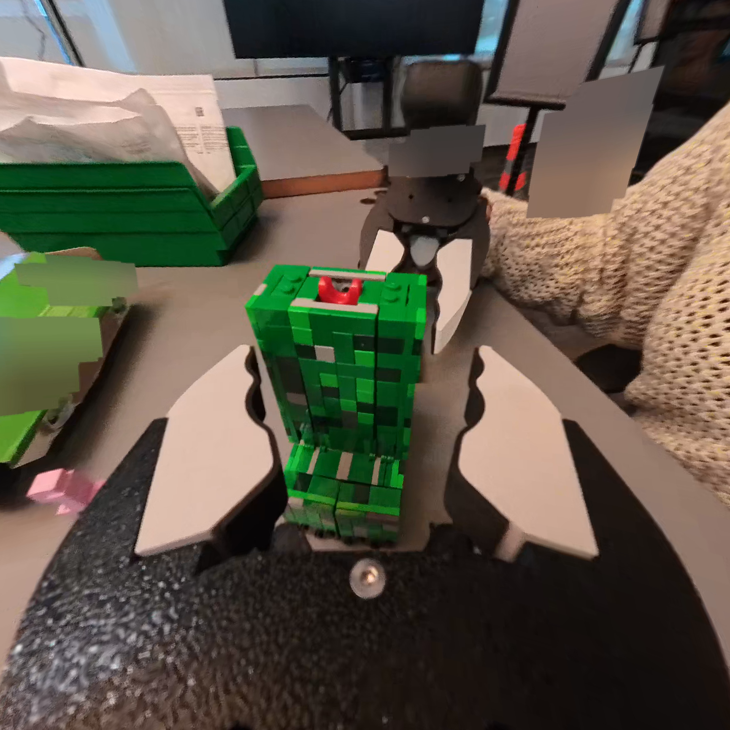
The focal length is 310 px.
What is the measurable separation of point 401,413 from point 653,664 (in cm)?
10.6

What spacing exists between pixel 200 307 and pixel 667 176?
0.494 m

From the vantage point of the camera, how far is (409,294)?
119 mm

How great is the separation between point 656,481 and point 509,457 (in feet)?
0.727

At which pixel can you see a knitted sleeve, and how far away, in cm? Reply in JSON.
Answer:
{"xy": [612, 284], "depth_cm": 35.1}

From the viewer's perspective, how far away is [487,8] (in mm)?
3102

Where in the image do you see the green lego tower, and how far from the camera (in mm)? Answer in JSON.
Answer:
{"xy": [335, 379], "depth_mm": 134}

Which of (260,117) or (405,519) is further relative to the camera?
(260,117)

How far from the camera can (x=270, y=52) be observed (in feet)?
6.295

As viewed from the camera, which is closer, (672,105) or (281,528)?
(281,528)

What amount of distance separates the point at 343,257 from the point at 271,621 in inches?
17.60

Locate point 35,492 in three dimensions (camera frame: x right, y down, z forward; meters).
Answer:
(-0.185, 0.072, 0.172)

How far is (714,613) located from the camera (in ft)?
0.530

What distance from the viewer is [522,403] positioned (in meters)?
0.092

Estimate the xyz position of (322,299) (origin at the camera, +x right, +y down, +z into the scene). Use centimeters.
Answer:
(-1.7, -2.6, 12.0)

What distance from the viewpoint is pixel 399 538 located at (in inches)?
7.41

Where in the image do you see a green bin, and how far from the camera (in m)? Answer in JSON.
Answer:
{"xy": [118, 213], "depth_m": 0.371}

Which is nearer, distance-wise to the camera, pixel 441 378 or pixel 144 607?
pixel 144 607

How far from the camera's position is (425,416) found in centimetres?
25.1

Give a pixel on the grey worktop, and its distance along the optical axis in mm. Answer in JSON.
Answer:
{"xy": [189, 312], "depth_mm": 357}

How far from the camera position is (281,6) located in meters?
1.803
